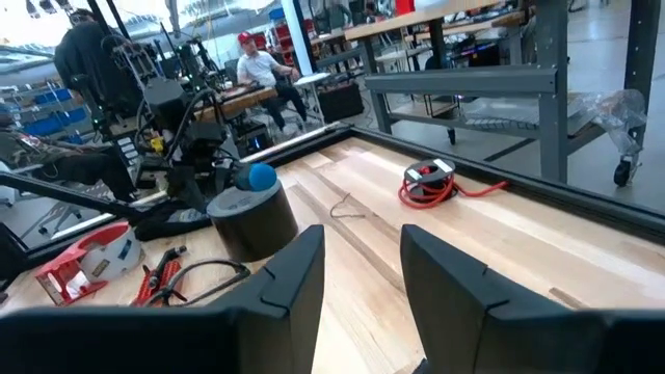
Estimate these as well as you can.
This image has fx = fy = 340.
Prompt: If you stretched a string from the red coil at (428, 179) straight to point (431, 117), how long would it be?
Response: Best guess: 5.2 feet.

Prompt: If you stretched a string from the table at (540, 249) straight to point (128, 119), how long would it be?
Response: Best guess: 7.6 feet.

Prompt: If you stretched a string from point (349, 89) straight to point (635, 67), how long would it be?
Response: Best guess: 10.8 feet.

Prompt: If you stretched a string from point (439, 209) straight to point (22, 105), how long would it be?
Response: Best guess: 19.4 feet.

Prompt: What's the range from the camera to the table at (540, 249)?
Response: Roughly 1.0 feet.

